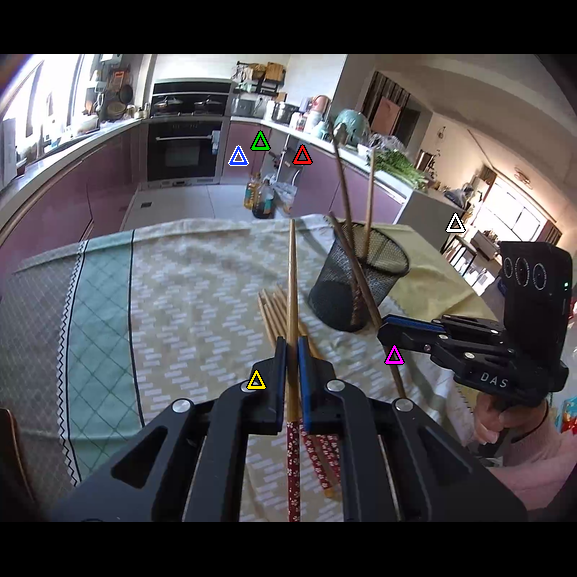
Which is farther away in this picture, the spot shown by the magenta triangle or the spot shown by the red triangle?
Of the spot shown by the magenta triangle and the spot shown by the red triangle, the one farther from the camera is the spot shown by the red triangle.
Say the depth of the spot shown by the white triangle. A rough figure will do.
From the lens, the spot shown by the white triangle is about 1012 millimetres away.
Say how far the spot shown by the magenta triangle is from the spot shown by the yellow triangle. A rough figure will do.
The direct distance between the spot shown by the magenta triangle and the spot shown by the yellow triangle works out to 210 millimetres.
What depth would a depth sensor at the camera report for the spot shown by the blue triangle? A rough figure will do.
In camera coordinates, the spot shown by the blue triangle has a depth of 2070 millimetres.
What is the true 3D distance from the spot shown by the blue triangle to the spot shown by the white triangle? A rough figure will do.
The actual distance between the spot shown by the blue triangle and the spot shown by the white triangle is close to 2142 millimetres.
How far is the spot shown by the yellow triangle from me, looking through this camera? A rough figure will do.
The camera sees the spot shown by the yellow triangle at a depth of 82 millimetres.
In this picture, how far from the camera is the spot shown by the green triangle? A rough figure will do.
From where the picture was taken, the spot shown by the green triangle is about 1988 millimetres away.
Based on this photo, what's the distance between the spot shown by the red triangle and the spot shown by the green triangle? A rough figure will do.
Between the spot shown by the red triangle and the spot shown by the green triangle, the distance is 901 millimetres.
